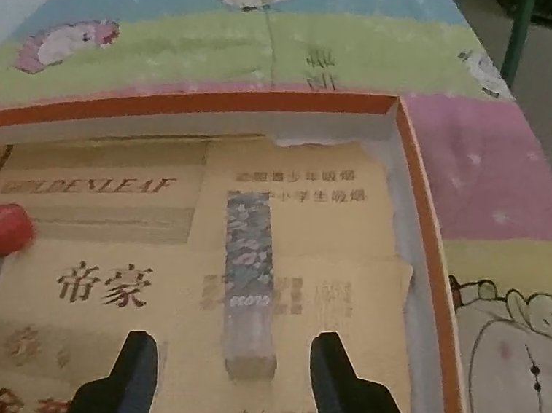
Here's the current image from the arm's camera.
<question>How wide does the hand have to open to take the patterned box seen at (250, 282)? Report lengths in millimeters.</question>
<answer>Roughly 20 millimeters</answer>
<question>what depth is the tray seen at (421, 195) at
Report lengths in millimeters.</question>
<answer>Roughly 196 millimeters</answer>
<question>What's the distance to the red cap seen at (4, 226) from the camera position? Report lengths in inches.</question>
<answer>Roughly 8.6 inches</answer>
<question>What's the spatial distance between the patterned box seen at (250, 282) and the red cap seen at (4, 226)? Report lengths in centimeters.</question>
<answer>Roughly 13.7 centimeters</answer>
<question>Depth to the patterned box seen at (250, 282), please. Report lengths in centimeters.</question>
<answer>Roughly 18.1 centimeters</answer>
